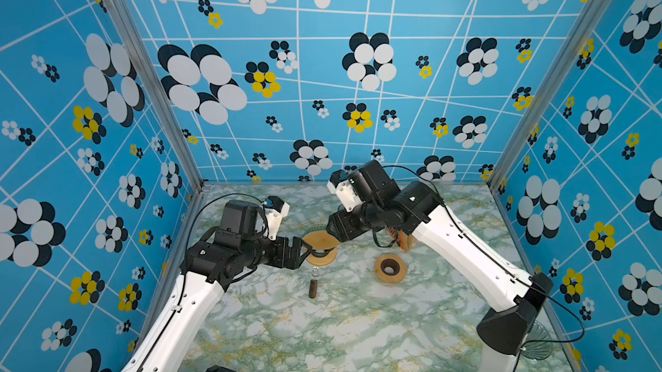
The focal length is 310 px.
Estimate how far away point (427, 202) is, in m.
0.515
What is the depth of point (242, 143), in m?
1.131
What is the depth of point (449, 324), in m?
0.878
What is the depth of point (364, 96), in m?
0.992
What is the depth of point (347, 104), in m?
1.012
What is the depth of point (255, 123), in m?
1.066
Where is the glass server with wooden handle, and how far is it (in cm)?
(313, 283), 87.6 cm
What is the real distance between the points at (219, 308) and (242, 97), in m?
0.662
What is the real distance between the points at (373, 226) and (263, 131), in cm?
65.3
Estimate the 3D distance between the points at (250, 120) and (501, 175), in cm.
96.6
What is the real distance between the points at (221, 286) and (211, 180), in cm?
85.6
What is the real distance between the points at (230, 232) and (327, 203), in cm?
64.7
